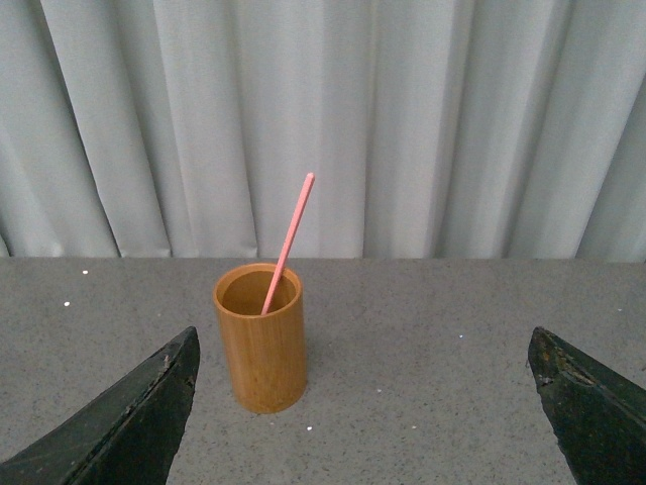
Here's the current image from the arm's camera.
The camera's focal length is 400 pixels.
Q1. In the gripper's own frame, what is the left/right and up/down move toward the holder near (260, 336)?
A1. Left: 6.2 centimetres, down: 17.0 centimetres.

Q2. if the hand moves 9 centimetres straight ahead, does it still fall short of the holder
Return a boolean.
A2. True

